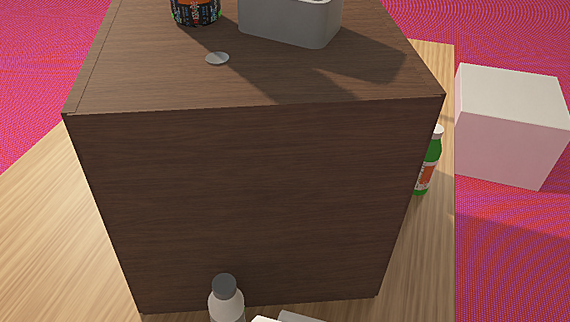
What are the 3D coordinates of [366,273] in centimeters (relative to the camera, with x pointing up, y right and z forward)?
(-15.9, 11.5, 61.8)

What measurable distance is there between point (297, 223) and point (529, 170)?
1.673 meters

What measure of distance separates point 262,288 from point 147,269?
16.6 cm

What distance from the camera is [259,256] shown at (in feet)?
1.841

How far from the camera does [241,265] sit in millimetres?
571

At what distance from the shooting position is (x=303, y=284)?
62.1 cm

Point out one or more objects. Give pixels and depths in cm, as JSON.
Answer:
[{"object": "coin", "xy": [217, 58], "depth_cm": 45.2}, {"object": "bin", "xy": [290, 11], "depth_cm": 45.7}, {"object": "bottle", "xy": [227, 311], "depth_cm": 53.0}]

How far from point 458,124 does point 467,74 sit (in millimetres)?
305

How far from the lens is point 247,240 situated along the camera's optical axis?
53.5 cm

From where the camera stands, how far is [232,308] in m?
0.532

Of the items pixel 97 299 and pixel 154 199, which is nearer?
pixel 154 199

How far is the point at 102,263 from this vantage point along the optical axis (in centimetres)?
69.1

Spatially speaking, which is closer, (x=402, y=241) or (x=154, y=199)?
(x=154, y=199)

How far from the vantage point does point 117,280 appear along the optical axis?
26.34 inches

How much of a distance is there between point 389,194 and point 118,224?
0.317m

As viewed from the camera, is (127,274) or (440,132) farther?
(440,132)

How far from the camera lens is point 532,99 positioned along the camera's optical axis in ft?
6.001

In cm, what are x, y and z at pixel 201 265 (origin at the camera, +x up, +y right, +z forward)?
(-13.9, -11.1, 56.1)
